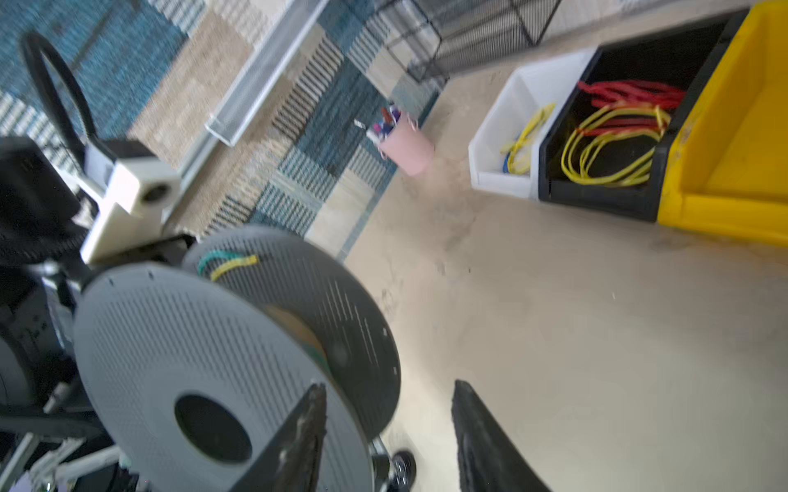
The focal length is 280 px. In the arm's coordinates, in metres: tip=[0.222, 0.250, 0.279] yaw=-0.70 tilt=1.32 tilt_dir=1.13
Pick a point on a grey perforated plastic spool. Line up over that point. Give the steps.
Grey perforated plastic spool: at (296, 279)
Where the gripper would land: (604, 468)
Gap right in the picture ≈ -0.080 m
Gap up in the picture ≈ 0.086 m
Picture right, in the arm's axes = (cos(yaw), sin(yaw)) = (cos(-0.70), sin(-0.70)) = (0.765, -0.644)
Picture up, in the arm's axes = (-sin(yaw), cos(yaw)) = (0.644, 0.765)
Move = gap right * picture right + gap up * picture up = -0.080 * (0.765, -0.644) + 0.086 * (0.644, 0.765) = (-0.006, 0.117) m
Goal = tip + move = (0.222, 0.250) + (-0.006, 0.117) = (0.216, 0.367) m
Distance to move = sqrt((-0.006)^2 + 0.117^2) = 0.117 m
Lined up already (within 0.02 m)? 0.117 >= 0.02, so no
